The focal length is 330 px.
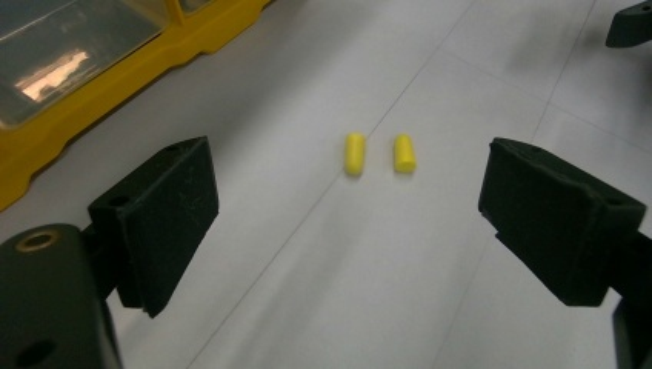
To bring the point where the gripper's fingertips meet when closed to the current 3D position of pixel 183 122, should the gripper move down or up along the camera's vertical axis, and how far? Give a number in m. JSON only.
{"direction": "up", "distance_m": 0.035}

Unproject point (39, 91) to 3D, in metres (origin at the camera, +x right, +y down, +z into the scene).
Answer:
(-0.156, -0.051, 0.180)

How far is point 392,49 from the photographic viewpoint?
0.854 feet

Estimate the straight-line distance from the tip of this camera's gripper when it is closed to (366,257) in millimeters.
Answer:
84

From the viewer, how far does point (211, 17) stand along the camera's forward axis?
0.730ft

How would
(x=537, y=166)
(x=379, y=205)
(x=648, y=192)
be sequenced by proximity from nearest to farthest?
(x=537, y=166)
(x=379, y=205)
(x=648, y=192)

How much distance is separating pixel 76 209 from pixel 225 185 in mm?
78

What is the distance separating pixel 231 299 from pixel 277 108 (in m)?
0.123

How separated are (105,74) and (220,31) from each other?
0.264 feet

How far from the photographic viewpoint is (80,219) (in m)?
0.174

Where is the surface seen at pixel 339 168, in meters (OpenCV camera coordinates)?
(0.008, -0.010, 0.203)

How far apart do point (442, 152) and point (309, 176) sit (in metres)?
0.088

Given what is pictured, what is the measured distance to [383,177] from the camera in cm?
20.3

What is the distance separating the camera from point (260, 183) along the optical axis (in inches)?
7.60

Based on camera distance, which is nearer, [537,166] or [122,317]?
[537,166]

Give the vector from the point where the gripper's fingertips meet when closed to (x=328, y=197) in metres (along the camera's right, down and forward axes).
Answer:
(-0.003, 0.012, 0.085)

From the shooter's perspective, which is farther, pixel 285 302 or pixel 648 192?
pixel 648 192

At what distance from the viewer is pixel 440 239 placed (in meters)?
0.186

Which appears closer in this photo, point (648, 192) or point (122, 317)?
point (122, 317)

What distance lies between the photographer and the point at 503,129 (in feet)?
0.757

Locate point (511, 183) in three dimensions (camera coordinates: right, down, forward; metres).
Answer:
(0.047, 0.000, 0.085)

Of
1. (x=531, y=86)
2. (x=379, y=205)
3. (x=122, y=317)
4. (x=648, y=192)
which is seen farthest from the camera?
(x=531, y=86)

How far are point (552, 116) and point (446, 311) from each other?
0.562 ft

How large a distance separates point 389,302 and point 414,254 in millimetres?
30

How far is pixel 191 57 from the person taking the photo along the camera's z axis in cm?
22.5

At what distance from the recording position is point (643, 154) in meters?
0.231

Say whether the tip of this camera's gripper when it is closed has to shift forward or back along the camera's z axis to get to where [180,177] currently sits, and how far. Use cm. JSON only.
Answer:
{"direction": "back", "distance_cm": 2.6}
